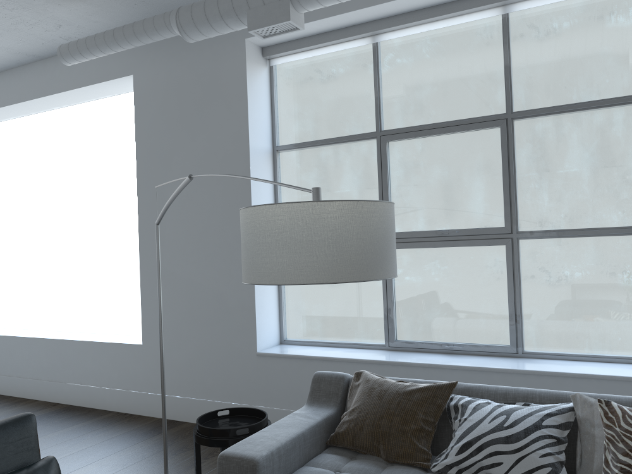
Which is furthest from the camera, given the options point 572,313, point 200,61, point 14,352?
point 572,313

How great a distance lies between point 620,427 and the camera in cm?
202

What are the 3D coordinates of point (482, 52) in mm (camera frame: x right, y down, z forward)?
(5670, -6274, 19068)

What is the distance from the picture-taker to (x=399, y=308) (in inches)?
681

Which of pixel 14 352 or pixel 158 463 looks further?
pixel 14 352

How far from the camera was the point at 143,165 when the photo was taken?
15.4 ft

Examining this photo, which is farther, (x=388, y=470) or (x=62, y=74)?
(x=62, y=74)

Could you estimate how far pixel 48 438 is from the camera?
4196 mm

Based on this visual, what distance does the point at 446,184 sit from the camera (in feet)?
58.5

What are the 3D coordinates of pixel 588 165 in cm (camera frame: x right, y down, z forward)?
(885, -233, 1820)

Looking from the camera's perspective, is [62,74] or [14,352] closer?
[62,74]

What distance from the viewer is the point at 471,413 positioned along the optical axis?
240 centimetres

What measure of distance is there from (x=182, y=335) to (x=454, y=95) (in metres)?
16.5

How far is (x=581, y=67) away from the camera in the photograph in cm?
1901

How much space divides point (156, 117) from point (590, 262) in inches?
687

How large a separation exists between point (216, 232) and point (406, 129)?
1.63 m

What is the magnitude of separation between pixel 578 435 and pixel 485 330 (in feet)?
54.7

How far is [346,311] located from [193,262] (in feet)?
39.6

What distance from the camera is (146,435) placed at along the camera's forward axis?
4188 millimetres

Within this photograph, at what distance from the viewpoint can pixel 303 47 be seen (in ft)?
13.8

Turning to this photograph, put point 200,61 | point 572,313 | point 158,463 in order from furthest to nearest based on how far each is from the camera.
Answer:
point 572,313 > point 200,61 > point 158,463

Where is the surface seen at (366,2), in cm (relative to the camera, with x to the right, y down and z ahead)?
(33, -156, 373)

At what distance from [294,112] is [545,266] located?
32.0 feet
